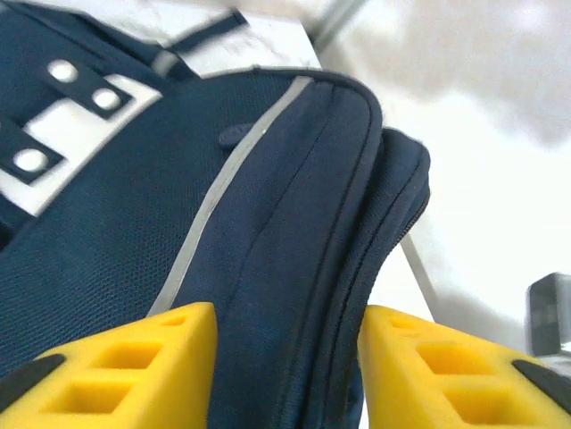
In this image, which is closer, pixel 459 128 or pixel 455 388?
pixel 455 388

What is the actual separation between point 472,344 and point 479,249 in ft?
1.48

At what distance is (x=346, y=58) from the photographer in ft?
1.87

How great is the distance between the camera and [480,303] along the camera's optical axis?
1.565 feet

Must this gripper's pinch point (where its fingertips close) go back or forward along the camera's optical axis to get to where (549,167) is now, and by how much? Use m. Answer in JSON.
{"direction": "forward", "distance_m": 0.286}

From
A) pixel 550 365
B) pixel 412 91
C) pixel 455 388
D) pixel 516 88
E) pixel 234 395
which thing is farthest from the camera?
pixel 412 91

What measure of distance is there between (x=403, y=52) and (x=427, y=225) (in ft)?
0.82

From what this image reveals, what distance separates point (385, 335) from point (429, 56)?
18.97 inches

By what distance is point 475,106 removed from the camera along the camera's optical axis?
0.43 m

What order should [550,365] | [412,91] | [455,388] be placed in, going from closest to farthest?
[455,388] → [550,365] → [412,91]

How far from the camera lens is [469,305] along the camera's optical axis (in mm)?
490

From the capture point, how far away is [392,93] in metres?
0.52

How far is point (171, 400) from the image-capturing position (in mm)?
67

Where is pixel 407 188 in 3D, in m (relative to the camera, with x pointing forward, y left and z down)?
(0.107, -0.038, -0.008)

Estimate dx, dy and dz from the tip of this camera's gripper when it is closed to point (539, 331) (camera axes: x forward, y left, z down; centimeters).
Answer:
(9.1, -13.7, 3.4)

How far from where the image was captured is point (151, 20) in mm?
404

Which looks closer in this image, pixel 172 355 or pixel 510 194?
pixel 172 355

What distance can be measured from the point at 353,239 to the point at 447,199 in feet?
1.42

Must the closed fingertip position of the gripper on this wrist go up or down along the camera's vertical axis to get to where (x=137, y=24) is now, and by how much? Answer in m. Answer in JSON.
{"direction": "up", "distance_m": 0.243}

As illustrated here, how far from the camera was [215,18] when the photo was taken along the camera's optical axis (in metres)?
0.46

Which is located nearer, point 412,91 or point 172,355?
point 172,355

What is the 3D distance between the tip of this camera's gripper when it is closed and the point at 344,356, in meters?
0.02

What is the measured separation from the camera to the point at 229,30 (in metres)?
0.47

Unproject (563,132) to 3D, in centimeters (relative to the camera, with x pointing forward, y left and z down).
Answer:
(36.5, -29.5, -8.5)

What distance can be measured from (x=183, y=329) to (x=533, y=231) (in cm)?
45.8

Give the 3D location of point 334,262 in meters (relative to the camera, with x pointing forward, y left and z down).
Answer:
(0.101, -0.014, 0.014)

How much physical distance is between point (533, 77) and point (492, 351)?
423 mm
